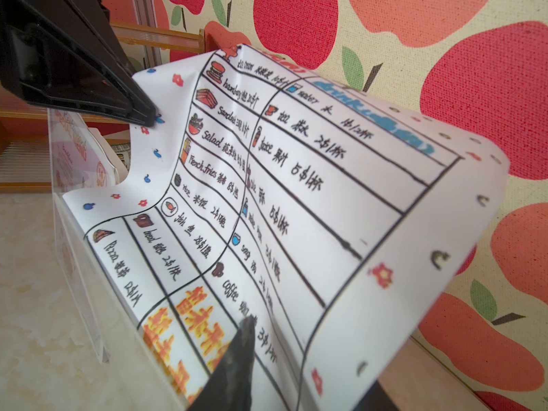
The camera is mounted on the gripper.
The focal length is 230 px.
camera-to-spot at pixel (69,106) distance (mm):
152
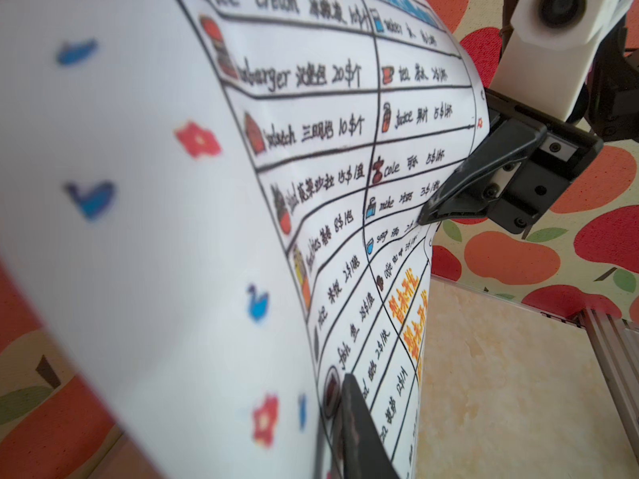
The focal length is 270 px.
camera-to-spot at pixel (564,46) distance (mm):
119
